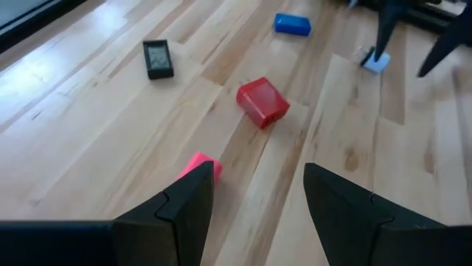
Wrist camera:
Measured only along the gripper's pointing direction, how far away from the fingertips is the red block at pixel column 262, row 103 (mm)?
204 millimetres

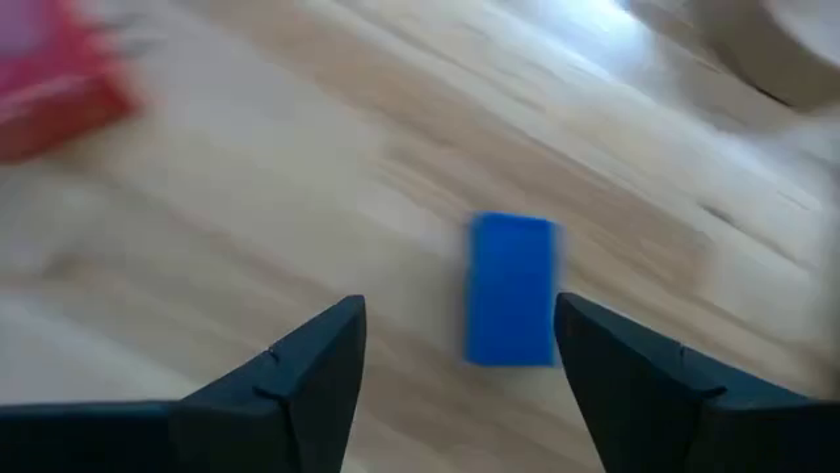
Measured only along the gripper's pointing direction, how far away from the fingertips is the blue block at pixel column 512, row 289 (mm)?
62 millimetres

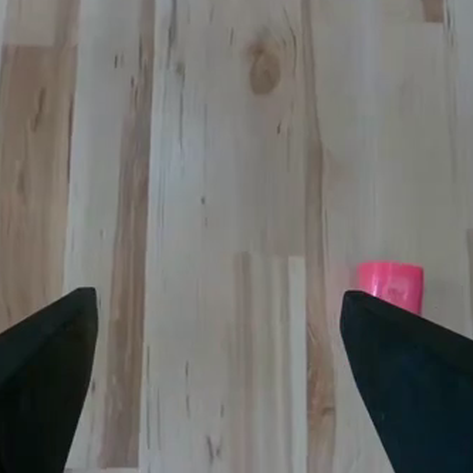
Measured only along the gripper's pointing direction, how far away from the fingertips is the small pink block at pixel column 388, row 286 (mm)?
108 millimetres

